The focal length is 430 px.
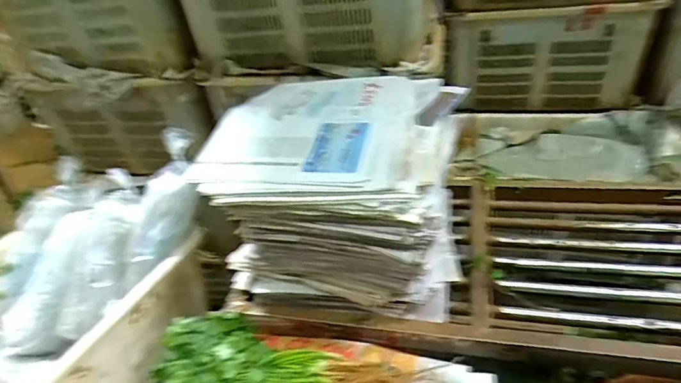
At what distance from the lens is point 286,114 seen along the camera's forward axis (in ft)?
2.459

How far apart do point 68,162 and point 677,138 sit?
5.731 feet

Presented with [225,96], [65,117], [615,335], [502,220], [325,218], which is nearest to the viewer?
[325,218]

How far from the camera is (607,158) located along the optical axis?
136.5 cm

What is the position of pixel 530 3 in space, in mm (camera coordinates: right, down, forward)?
(624, -618, 1421)

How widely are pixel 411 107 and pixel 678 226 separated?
0.562 m

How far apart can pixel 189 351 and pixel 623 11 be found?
156.7cm

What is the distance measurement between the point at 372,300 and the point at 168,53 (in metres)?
0.952

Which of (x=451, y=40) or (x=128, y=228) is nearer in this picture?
(x=128, y=228)

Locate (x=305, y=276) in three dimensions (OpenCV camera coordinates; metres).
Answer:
(-0.057, 0.138, 0.703)

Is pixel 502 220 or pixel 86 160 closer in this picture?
pixel 502 220

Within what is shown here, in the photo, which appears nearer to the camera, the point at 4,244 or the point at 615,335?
the point at 615,335

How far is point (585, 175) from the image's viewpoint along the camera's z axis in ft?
4.424

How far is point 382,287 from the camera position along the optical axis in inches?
25.91

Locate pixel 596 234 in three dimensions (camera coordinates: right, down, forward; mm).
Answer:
(482, 81, 814)

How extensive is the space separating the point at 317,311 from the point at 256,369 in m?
0.208

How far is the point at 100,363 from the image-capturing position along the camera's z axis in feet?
2.761

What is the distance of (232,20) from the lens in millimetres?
1076

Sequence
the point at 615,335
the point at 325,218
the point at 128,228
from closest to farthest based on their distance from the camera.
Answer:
the point at 325,218 → the point at 615,335 → the point at 128,228

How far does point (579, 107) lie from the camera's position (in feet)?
5.205

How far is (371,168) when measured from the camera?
1.932 ft

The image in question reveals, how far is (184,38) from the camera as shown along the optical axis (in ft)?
3.883

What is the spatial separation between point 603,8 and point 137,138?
1535 mm
